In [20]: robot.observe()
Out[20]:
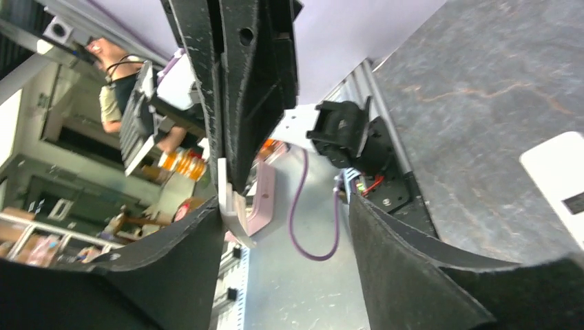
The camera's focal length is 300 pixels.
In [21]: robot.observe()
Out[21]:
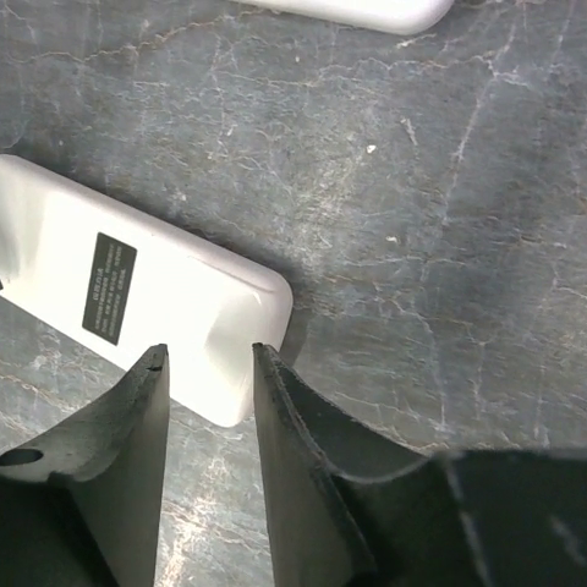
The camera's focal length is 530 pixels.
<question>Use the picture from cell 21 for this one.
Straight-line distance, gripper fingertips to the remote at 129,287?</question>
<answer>That's about 4.4cm.</answer>
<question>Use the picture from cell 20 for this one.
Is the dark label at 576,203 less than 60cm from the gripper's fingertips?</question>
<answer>Yes.</answer>
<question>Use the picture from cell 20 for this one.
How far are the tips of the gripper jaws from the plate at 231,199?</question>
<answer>Something like 2.8cm.</answer>
